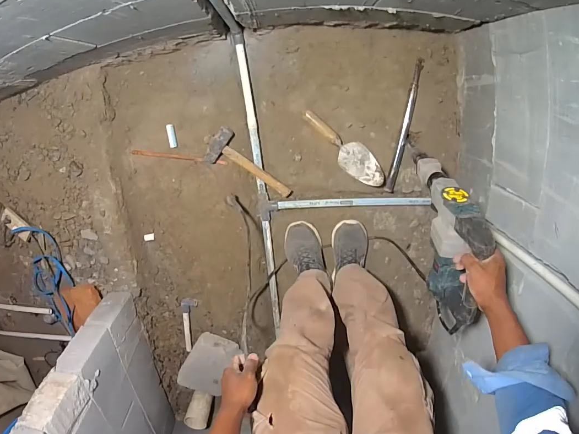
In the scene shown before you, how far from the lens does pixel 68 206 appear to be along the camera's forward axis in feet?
2.981

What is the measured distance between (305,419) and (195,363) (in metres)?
0.729

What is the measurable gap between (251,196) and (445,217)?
591mm

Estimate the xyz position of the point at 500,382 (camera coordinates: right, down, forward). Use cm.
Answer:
(28.2, 20.2, 33.7)

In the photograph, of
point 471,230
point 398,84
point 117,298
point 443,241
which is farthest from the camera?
point 117,298

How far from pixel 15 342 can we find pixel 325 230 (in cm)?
145.4

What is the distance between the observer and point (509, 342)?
405mm

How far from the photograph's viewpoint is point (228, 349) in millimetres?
1129

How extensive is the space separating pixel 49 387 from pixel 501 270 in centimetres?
100.1

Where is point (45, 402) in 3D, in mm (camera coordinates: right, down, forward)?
(-557, 411, 533)

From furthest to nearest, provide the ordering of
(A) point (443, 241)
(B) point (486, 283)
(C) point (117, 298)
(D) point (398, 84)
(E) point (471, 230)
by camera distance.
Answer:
(C) point (117, 298) → (D) point (398, 84) → (A) point (443, 241) → (E) point (471, 230) → (B) point (486, 283)

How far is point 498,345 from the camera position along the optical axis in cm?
41.9

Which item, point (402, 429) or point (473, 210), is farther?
point (473, 210)

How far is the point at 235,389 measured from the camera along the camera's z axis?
54.2cm

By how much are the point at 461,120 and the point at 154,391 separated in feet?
4.586

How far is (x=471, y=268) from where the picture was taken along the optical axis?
0.497 meters

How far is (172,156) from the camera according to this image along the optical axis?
966 millimetres

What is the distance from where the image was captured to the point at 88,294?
92.1 cm

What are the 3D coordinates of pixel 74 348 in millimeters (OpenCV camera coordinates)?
(-595, 350, 745)

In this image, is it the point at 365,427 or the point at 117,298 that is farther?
the point at 117,298

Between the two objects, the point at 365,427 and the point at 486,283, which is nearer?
the point at 486,283

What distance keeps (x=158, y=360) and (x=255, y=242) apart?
0.629 metres

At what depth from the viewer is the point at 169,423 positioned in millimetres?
1178
